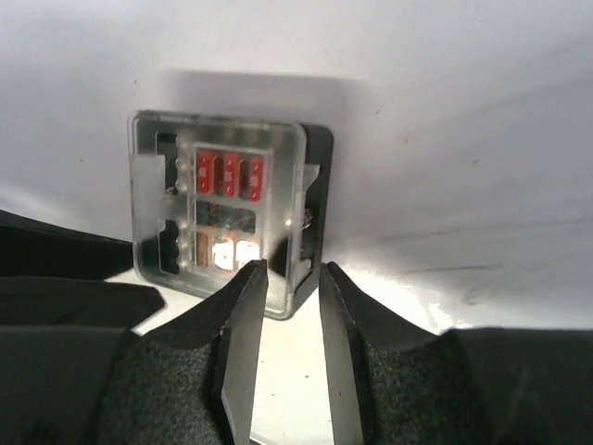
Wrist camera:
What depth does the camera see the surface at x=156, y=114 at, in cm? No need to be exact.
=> 16 cm
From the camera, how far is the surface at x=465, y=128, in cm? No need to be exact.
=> 15 cm
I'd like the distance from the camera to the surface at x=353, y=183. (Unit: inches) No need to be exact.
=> 7 in
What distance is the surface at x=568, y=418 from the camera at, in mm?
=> 29 mm
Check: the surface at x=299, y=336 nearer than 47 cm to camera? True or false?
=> true
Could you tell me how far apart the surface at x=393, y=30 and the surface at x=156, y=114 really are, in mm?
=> 108 mm
